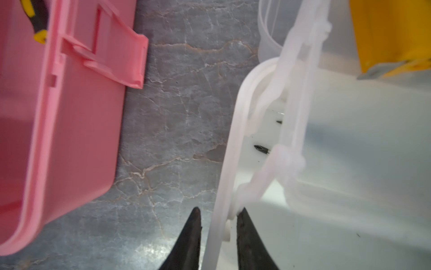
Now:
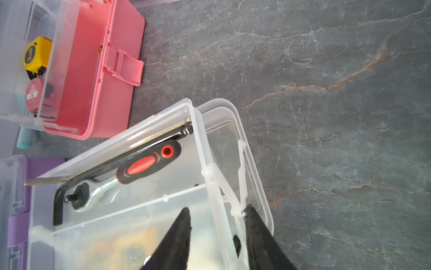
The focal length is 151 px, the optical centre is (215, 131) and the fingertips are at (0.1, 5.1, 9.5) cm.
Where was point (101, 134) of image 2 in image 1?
[63, 211]
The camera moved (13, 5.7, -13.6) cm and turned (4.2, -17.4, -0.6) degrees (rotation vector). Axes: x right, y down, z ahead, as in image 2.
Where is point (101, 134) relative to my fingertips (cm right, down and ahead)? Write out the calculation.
Same point in image 1: (63, 211)
Lens distortion: small
Corrected for the turn = (63, 211) rotated by (-4.2, 17.4, 0.6) degrees = (131, 206)
Parallax in y = 206 − 134 = 72 px
Pixels from centre = 206 − 131 = 75 px
Depth = (focal length × move down − pixels from centre × move ahead) / parallax = (151 × 5.7 − 75 × (-13.6)) / 72 = (860.7 − (-1020)) / 72 = 1880.7 / 72 = 26.1 cm
Right of the camera ≈ -19.9 cm
Down from the camera ≈ 0.5 cm
Offset = (right, down, depth) − fingertips = (-19.9, 0.5, 26.1) − (0.1, 5.1, 9.5) = (-20.0, -4.6, 16.6) cm
Is that point where the fingertips would close? no
